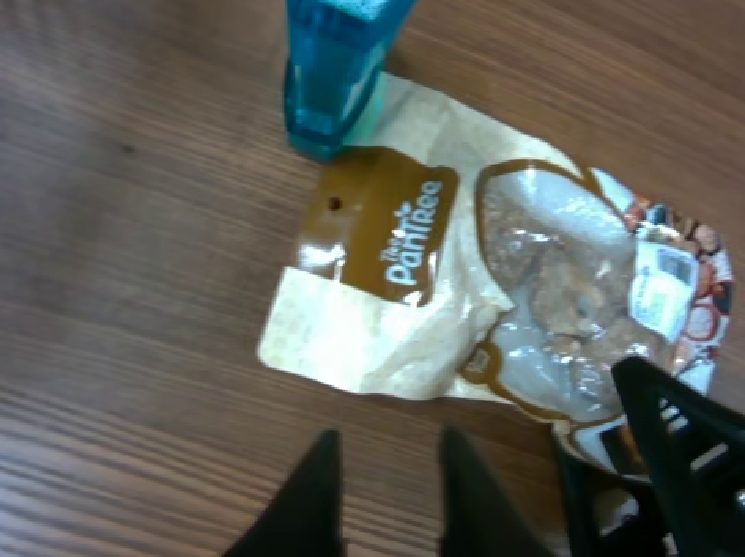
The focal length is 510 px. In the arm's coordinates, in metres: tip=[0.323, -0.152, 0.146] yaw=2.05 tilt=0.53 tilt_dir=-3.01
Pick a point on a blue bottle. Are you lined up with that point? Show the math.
Blue bottle: pixel (347, 22)
Where the gripper would land: (327, 357)
Error right in the picture ≈ -0.005 m, after correcting for the viewing angle (in raw pixels, the point is right of the landing spot)
Error up in the picture ≈ 0.101 m
Picture right, in the arm's axes = (cos(yaw), sin(yaw)) = (cos(2.05), sin(2.05)) = (-0.461, 0.887)
Picture up, in the arm's axes = (-sin(yaw), cos(yaw)) = (-0.887, -0.461)
Move = error right × picture right + error up × picture up = -0.005 × (-0.461, 0.887) + 0.101 × (-0.887, -0.461) = (-0.087, -0.051) m
Goal = tip + move = (0.323, -0.152) + (-0.087, -0.051) = (0.236, -0.203) m
Distance to move = √((-0.087)² + (-0.051)²) = 0.101 m
Lined up (within 0.02 m)? 0.101 ≥ 0.02, so no
